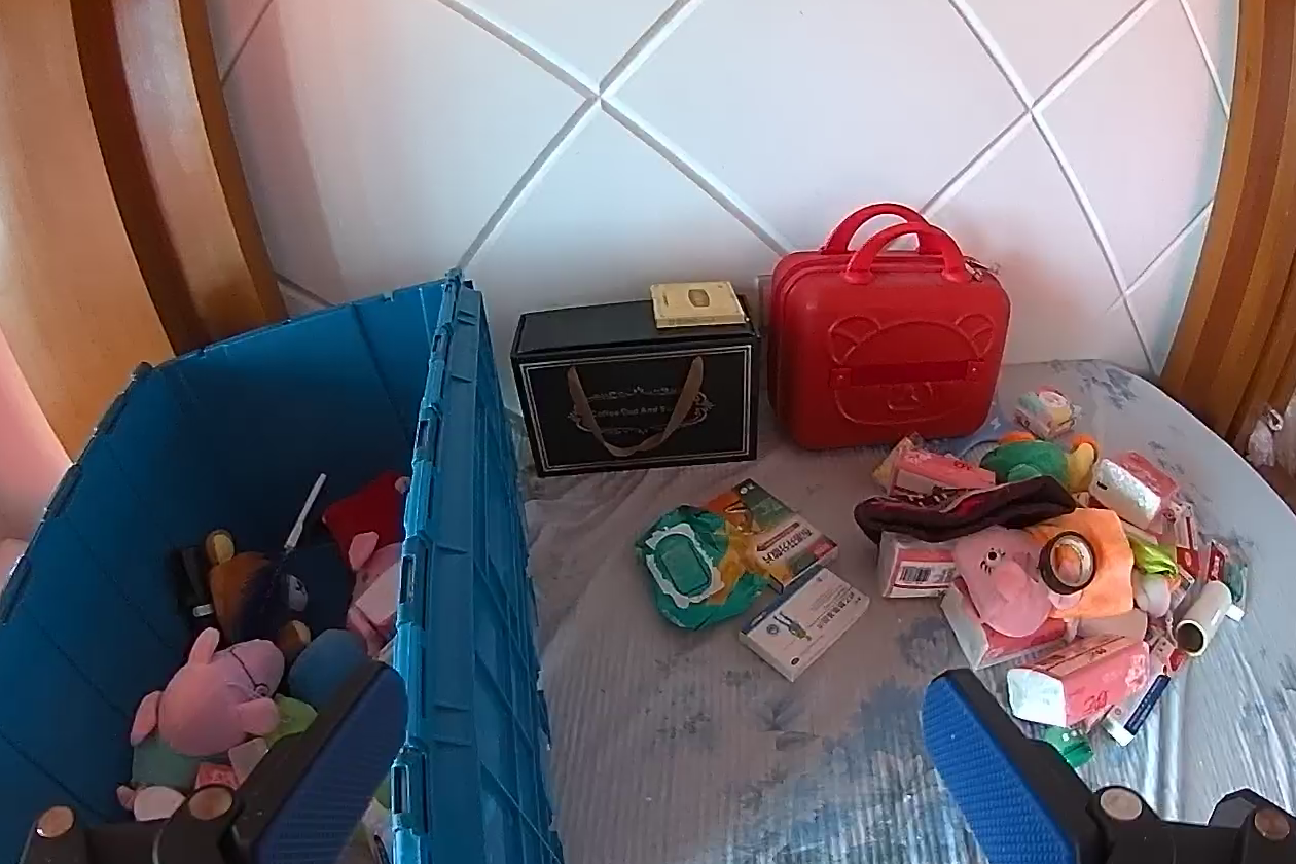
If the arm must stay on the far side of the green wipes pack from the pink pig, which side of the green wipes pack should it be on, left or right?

right

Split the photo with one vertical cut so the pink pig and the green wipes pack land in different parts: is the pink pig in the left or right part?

left

